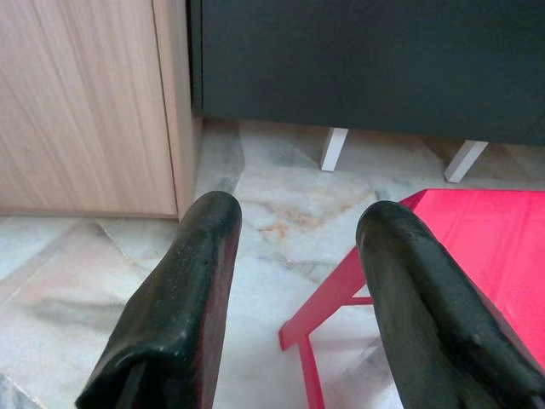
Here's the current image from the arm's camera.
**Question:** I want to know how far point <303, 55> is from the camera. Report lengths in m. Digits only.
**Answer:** 0.618

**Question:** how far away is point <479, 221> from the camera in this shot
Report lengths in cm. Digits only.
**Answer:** 30.8

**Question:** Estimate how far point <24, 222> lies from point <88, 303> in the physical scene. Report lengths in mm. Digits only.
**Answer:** 251

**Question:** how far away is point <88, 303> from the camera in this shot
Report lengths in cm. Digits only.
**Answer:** 63.8

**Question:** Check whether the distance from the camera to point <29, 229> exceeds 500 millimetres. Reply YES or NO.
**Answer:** YES

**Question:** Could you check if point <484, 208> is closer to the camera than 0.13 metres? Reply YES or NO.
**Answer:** NO

